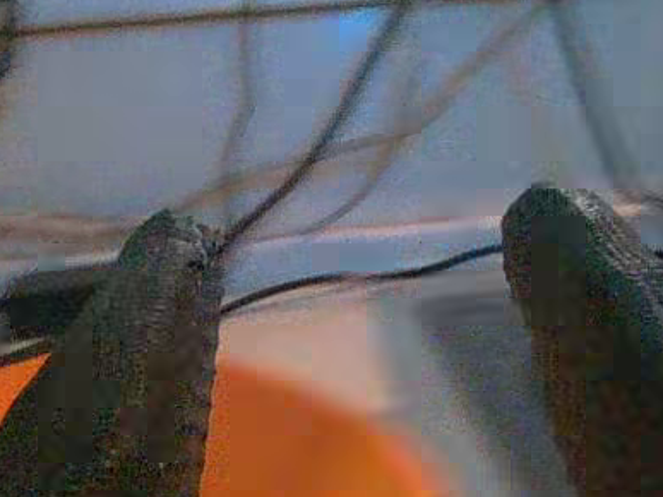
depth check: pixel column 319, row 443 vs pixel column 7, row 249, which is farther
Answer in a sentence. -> From the camera's viewpoint, the farther of pixel column 319, row 443 and pixel column 7, row 249 is pixel column 7, row 249.
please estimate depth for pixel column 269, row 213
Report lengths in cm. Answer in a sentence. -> The z-distance from the camera to pixel column 269, row 213 is 49.6 centimetres.
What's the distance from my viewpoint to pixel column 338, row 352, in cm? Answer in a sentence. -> Looking through the camera, pixel column 338, row 352 is about 39.5 centimetres away.
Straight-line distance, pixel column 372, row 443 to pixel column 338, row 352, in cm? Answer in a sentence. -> distance from pixel column 372, row 443 to pixel column 338, row 352 is roughly 21.7 centimetres
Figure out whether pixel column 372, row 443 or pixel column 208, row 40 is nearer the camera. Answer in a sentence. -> Pixel column 208, row 40 and pixel column 372, row 443 differ in depth, and the closer of them is pixel column 372, row 443.
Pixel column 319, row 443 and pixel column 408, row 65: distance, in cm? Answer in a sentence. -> A straight line from pixel column 319, row 443 to pixel column 408, row 65 would be 34.0 centimetres long.
